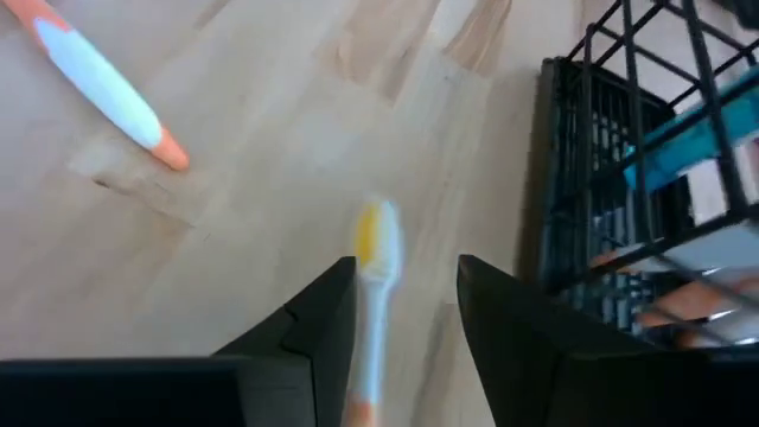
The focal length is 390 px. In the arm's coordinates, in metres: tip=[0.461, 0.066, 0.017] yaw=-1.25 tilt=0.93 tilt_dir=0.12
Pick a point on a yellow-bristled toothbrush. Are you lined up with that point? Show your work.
Yellow-bristled toothbrush: pixel (377, 229)
Spot straight below the gripper: (386, 303)
Gap right in the image ≈ -0.004 m
Gap up in the image ≈ 0.027 m
Image right, in the arm's axes = (cos(yaw), sin(yaw)) = (cos(-1.25), sin(-1.25)) = (0.315, -0.949)
Image up, in the arm's axes = (-sin(yaw), cos(yaw)) = (0.949, 0.315)
Move = gap right × image right + gap up × image up = -0.004 × (0.315, -0.949) + 0.027 × (0.949, 0.315) = (0.024, 0.012) m
Goal = tip + move = (0.461, 0.066) + (0.024, 0.012) = (0.485, 0.078) m
Distance to move = √(0.024² + 0.012²) = 0.027 m
Lined up (within 0.02 m)? 0.027 ≥ 0.02, so no
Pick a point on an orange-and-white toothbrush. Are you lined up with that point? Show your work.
Orange-and-white toothbrush: pixel (85, 67)
Spot straight below the gripper: (386, 303)
Gap right in the image ≈ -0.109 m
Gap up in the image ≈ 0.065 m
Image right, in the arm's axes = (cos(yaw), sin(yaw)) = (cos(-1.25), sin(-1.25)) = (0.315, -0.949)
Image up, in the arm's axes = (-sin(yaw), cos(yaw)) = (0.949, 0.315)
Move = gap right × image right + gap up × image up = -0.109 × (0.315, -0.949) + 0.065 × (0.949, 0.315) = (0.027, 0.124) m
Goal = tip + move = (0.461, 0.066) + (0.027, 0.124) = (0.488, 0.190) m
Distance to move = √(0.027² + 0.124²) = 0.127 m
Lined up (within 0.02 m)? 0.127 ≥ 0.02, so no
